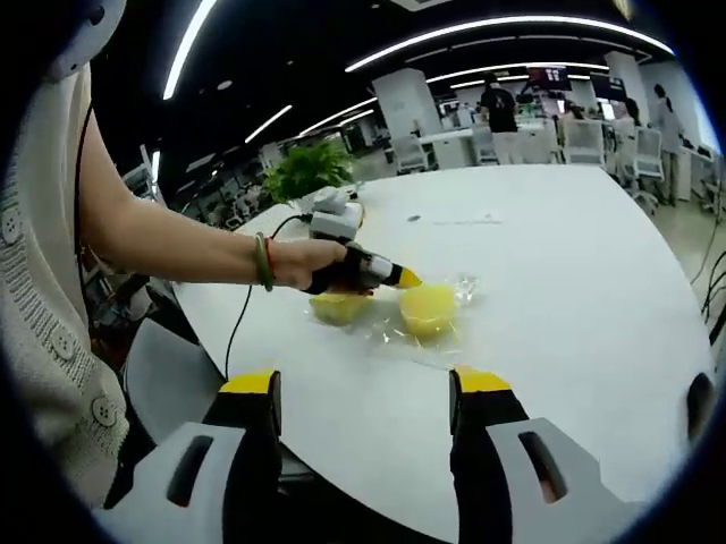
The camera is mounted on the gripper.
pixel (448, 85) minus pixel (432, 324) depth - 13.0 ft
closest between pixel (466, 278) and pixel (217, 202) - Pixel (466, 278)
closest to lens, pixel (344, 66) or pixel (191, 189) - Pixel (344, 66)
depth to pixel (187, 189) - 14.3 ft
straight-line distance pixel (432, 324) to pixel (344, 66) - 16.6 ft
